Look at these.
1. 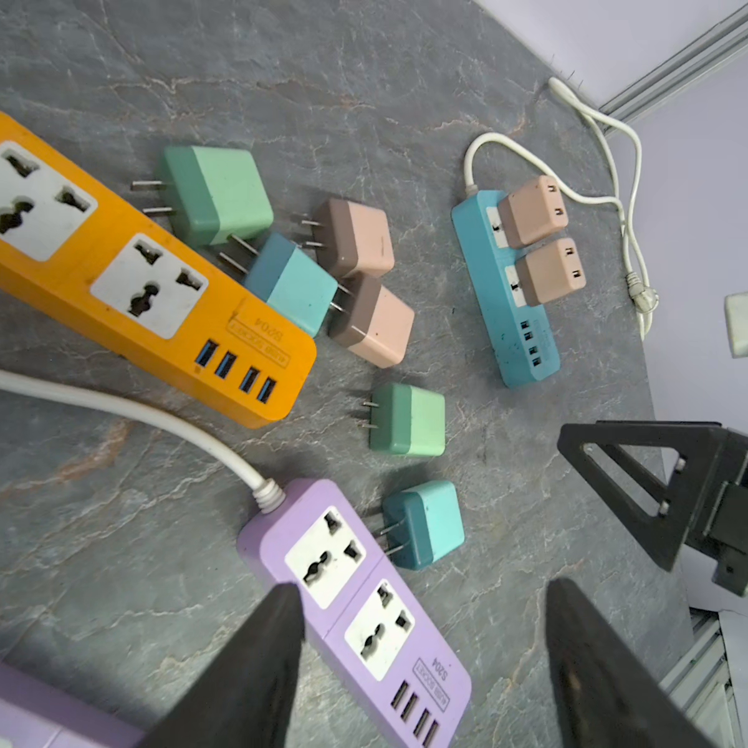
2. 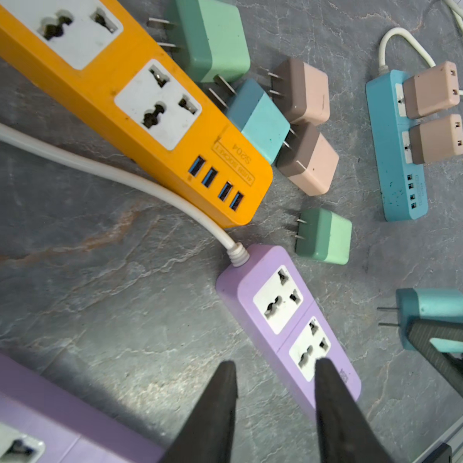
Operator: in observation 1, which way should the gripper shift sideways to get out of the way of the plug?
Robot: Right
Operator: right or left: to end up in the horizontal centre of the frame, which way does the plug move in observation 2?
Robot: Left
